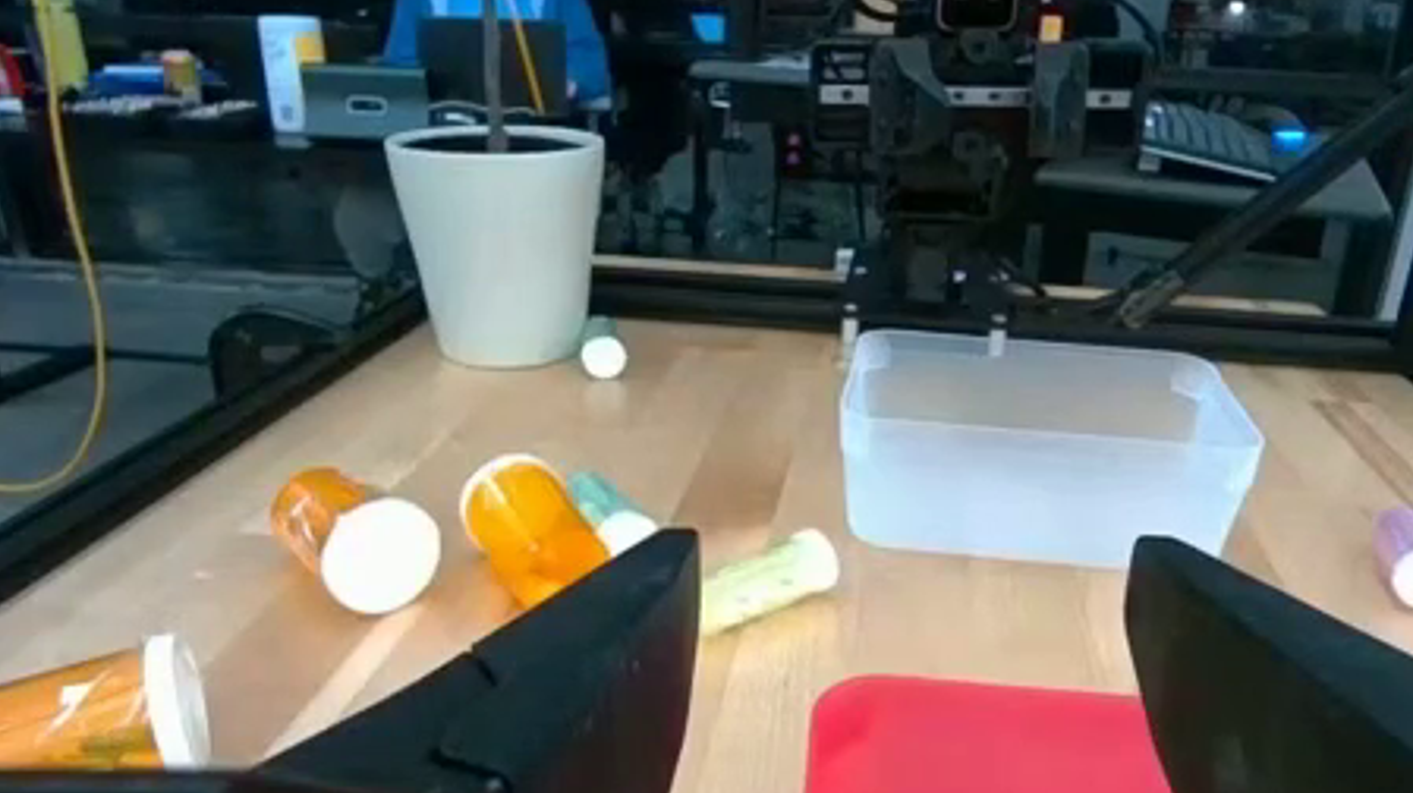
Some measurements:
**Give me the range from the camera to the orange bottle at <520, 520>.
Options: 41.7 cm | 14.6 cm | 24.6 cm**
41.7 cm

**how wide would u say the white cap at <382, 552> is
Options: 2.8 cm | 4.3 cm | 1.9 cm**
4.3 cm

